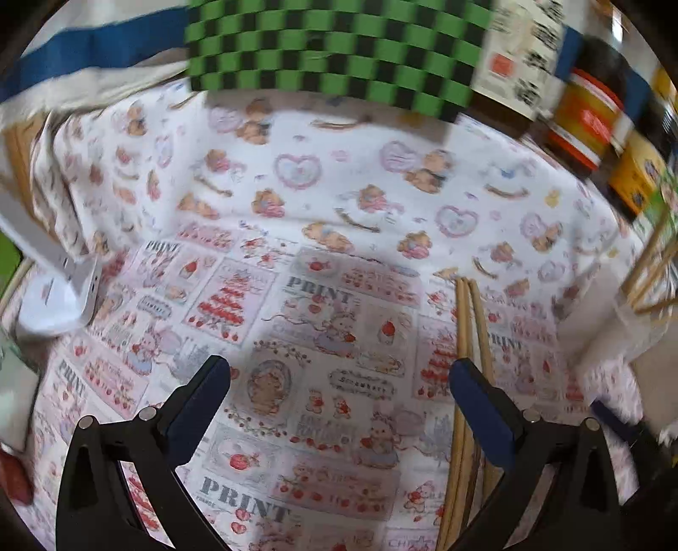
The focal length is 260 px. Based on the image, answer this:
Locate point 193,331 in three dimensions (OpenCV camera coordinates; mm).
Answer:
(-106, 36, 168)

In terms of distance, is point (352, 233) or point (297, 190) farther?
point (352, 233)

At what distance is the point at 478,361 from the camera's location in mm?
186

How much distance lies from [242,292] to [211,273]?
0.121ft

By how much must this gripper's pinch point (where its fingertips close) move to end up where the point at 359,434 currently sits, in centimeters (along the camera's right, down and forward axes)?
(1.4, 5.9, 1.2)

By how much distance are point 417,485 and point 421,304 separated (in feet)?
0.480

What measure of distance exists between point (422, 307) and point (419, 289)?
20 mm

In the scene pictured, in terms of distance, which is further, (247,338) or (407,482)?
(247,338)

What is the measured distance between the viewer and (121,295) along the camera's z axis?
7.22 inches

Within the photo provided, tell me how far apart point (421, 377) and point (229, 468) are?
5.65 inches

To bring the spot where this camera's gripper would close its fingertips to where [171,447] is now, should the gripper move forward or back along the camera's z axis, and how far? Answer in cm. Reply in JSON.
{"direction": "back", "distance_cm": 7.5}

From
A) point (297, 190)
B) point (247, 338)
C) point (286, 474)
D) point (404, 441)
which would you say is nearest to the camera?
point (286, 474)

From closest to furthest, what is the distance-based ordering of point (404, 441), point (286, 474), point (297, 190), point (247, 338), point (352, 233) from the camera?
point (286, 474), point (404, 441), point (247, 338), point (297, 190), point (352, 233)

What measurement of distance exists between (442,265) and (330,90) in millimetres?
179

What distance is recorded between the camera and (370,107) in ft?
0.451

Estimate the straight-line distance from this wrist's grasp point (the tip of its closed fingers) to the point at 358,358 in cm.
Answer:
5.2

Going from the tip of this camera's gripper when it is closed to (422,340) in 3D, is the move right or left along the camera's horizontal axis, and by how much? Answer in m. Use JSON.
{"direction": "right", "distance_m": 0.067}

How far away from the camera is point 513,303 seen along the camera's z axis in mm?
238

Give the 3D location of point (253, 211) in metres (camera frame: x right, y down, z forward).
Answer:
(-0.075, -0.064, 0.218)

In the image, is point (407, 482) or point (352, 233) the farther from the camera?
point (352, 233)

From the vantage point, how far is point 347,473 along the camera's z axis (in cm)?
12.5

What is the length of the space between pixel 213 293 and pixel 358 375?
0.128 meters

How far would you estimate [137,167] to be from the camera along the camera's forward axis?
0.622ft

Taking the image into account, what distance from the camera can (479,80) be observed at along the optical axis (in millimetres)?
126

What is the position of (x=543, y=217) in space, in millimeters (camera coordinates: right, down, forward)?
(175, -56, 165)

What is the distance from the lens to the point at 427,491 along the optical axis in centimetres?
11.8

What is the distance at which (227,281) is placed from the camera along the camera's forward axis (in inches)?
7.96
